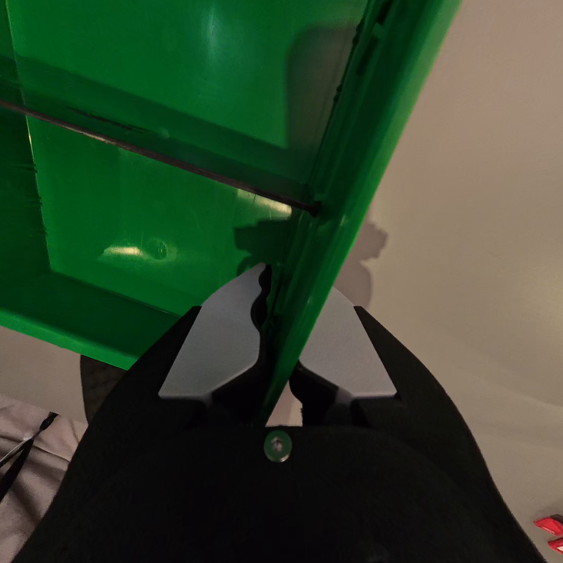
How far is the point at (x=509, y=487) from where the picture was taken?
=> I'd say 9.0in.
what is distance of the point at (x=79, y=276) to the camera
=> It's about 7.8in away.
At what distance from the camera does the point at (x=249, y=144) appear?
=> Somewhere near 5.3in.
In this picture, how far from the camera is the point at (x=91, y=121)?
=> 5.5in from the camera.
Give the depth of the point at (x=1, y=388) relative to the camera.
=> The depth is 11.8in.
How far away does the point at (x=422, y=350) sit from the point where this was shot?
=> I'd estimate 7.1in.
Say how far the point at (x=1, y=388) is from the point at (x=249, y=144).
=> About 17.0in, straight-line.
Is the point at (x=129, y=223) less than 5in away from where the picture was taken? Answer yes or no.
=> No.
